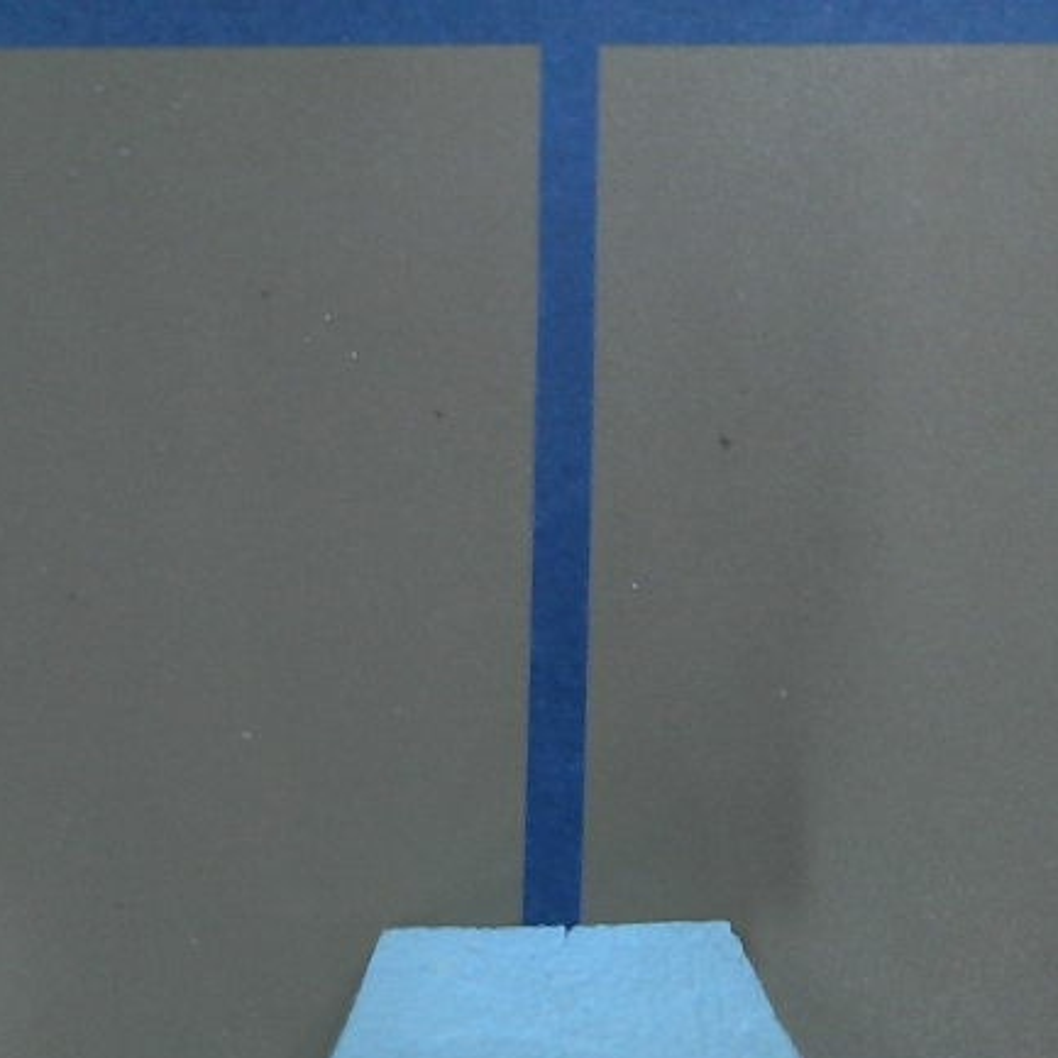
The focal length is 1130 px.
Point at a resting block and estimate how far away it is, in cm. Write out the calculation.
Location: (602, 1049)
Edge pixels: (338, 1047), (792, 1047)
Size in pixels = 792 − 338 = 454 px
True size ≈ 5.5 cm
Depth = focal length × true size ÷ size in pixels = 1130 × 5.5 ÷ 454 = 13.7 cm
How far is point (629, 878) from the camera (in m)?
0.193
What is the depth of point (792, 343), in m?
0.193
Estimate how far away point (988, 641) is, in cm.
19.2
